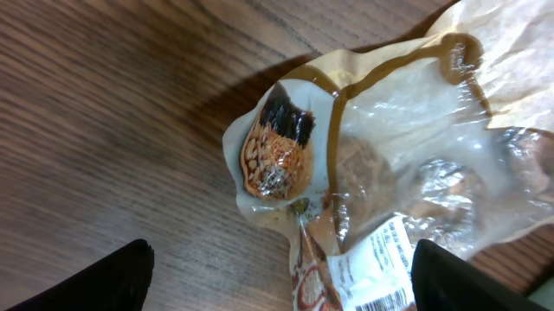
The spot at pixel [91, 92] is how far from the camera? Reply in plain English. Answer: It's roughly 0.11 m from the lens.
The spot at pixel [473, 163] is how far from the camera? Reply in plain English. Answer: It's roughly 0.14 m from the lens.
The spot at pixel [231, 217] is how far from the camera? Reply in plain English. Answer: It's roughly 0.14 m from the lens.
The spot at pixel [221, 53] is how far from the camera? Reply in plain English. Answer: It's roughly 0.12 m from the lens.
